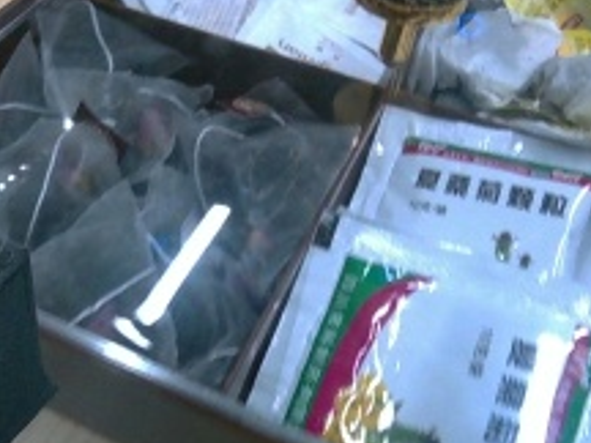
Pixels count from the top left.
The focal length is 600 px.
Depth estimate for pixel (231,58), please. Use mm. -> 212 millimeters
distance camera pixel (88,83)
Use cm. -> 18.9 centimeters
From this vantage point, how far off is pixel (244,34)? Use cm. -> 23.2 centimeters
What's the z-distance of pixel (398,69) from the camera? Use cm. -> 21.1 centimeters
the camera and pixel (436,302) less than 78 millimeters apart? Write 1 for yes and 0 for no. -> 0
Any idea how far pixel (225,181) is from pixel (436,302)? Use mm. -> 68 millimeters
